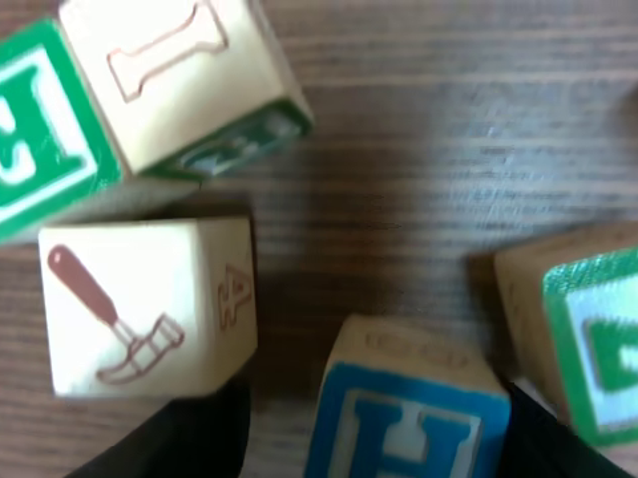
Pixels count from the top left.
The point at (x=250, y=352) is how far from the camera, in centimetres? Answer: 9.7 centimetres.
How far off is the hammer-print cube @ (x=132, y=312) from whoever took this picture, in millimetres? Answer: 77 millimetres.
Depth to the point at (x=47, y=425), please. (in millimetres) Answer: 118 millimetres.
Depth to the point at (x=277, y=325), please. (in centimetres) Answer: 10.4 centimetres.
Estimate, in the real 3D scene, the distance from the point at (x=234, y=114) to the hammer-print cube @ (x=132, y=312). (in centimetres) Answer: 3.9 centimetres.
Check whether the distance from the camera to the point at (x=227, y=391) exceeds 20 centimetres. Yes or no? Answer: No.
